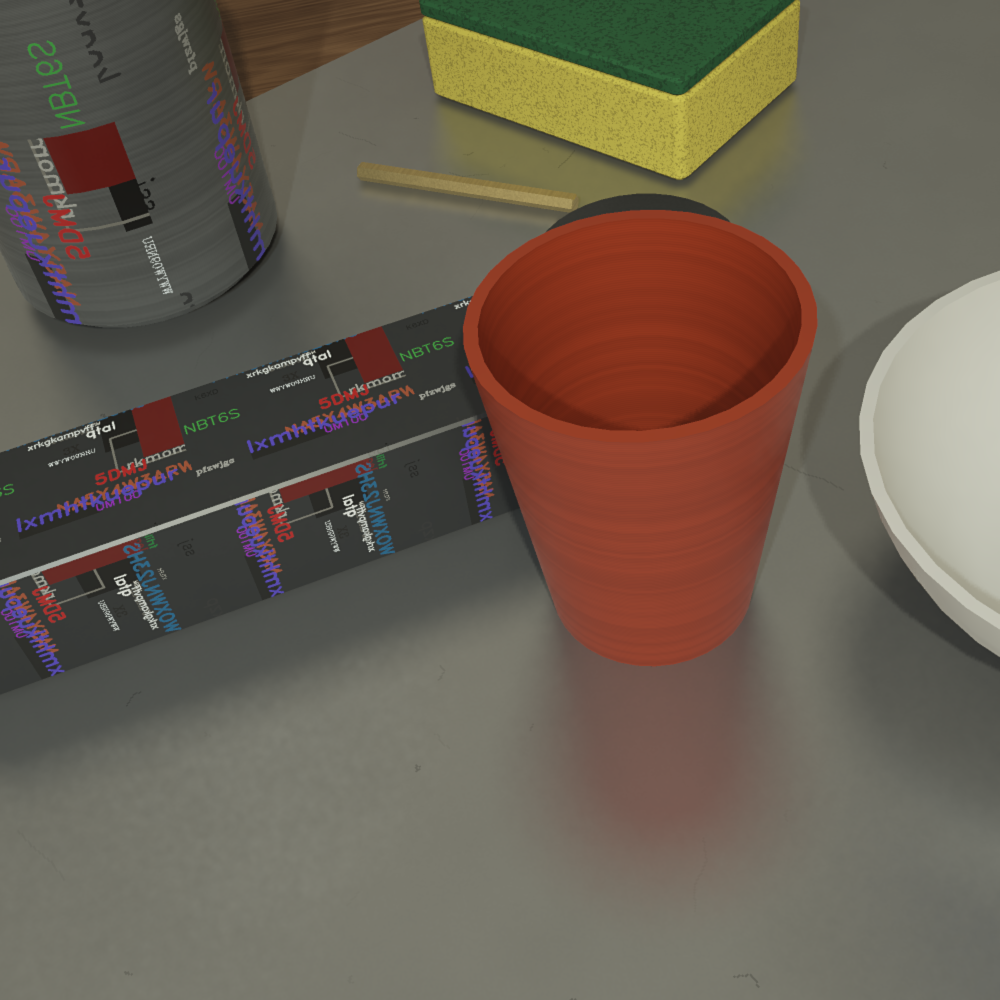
How far is the point at (987, 356) from where the picture was taken?
a: 0.330m
b: 0.164m
Answer: a
How far is the point at (284, 490) from where the picture was taken?
a: 0.485m
b: 0.746m
c: 0.316m
d: 0.205m
Answer: c
How far is the point at (273, 174) from where the picture was taken?
a: 0.266m
b: 0.471m
Answer: b
How far is the cup at (642, 361) from where the picture was taken?
a: 0.162m
b: 1.138m
c: 0.595m
d: 0.311m
Answer: d
How far is the point at (971, 555) from where the picture was taken?
a: 0.204m
b: 0.316m
Answer: b
How far is the point at (100, 86) from where the picture was taken?
a: 0.175m
b: 0.357m
Answer: b
